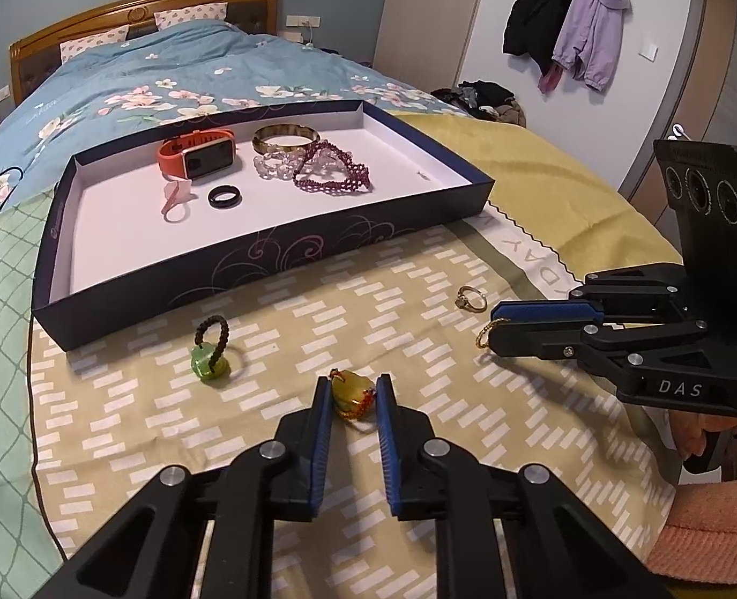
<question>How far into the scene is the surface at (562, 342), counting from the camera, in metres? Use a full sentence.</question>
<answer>The surface at (562, 342) lies at roughly 0.13 metres from the camera.</answer>
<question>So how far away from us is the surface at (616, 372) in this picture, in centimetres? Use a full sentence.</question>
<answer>The surface at (616, 372) appears at a camera distance of 10 centimetres.</answer>
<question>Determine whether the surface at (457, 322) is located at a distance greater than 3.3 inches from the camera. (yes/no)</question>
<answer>Yes.</answer>
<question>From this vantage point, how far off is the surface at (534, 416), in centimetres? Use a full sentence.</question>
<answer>Looking through the camera, the surface at (534, 416) is about 14 centimetres away.</answer>
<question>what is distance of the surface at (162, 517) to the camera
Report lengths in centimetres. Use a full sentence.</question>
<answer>In camera coordinates, the surface at (162, 517) has a depth of 5 centimetres.</answer>
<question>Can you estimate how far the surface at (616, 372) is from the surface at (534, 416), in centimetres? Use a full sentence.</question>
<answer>The distance from the surface at (534, 416) to the surface at (616, 372) is 5 centimetres.</answer>
